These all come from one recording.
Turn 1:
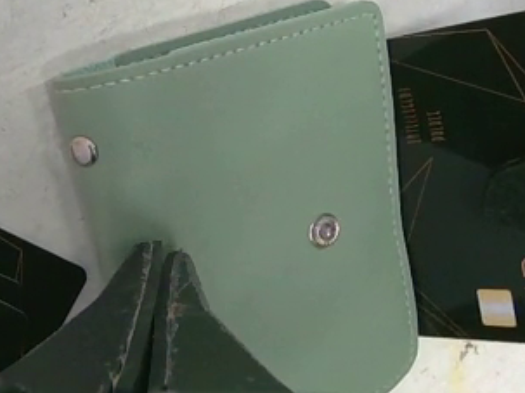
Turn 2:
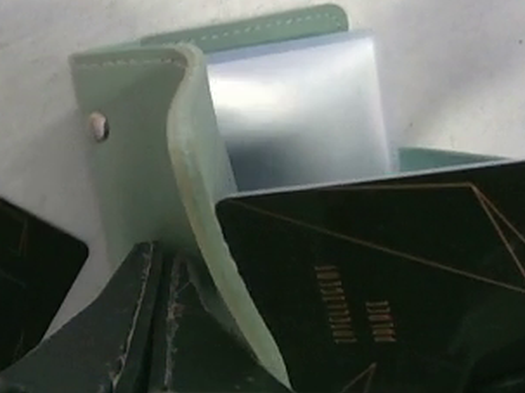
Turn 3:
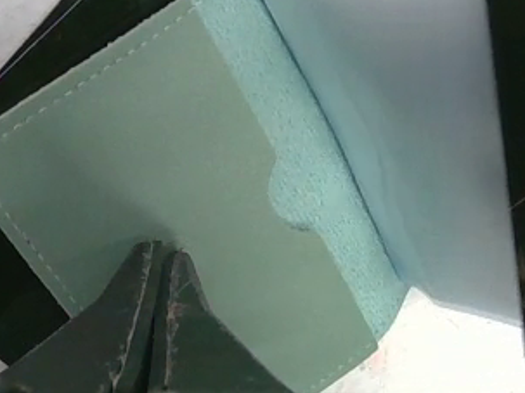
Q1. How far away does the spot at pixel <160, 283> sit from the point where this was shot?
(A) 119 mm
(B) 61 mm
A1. (A)

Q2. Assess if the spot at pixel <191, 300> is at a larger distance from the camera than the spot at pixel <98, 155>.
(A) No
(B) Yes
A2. (A)

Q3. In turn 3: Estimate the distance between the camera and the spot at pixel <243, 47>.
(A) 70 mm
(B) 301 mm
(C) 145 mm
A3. (C)

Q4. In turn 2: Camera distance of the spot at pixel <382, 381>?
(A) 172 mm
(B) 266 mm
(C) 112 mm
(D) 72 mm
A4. (C)

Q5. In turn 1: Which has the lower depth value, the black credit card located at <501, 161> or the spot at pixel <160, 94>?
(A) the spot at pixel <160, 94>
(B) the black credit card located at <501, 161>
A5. (A)

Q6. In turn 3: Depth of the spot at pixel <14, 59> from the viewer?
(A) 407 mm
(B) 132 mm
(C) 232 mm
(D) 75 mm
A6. (B)

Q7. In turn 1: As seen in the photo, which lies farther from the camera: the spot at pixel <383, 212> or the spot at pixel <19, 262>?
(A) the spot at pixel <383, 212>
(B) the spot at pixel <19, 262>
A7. (A)

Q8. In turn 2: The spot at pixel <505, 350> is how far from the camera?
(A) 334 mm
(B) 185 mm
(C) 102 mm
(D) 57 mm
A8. (C)

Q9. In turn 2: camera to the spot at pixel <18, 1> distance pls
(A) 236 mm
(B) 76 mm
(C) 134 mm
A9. (C)

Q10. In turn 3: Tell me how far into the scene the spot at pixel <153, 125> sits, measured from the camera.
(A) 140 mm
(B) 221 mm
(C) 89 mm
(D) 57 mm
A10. (A)

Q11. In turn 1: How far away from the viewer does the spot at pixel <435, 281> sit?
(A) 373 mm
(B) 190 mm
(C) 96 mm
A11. (B)

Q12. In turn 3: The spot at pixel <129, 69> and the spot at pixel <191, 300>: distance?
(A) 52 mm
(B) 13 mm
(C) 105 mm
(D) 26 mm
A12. (A)

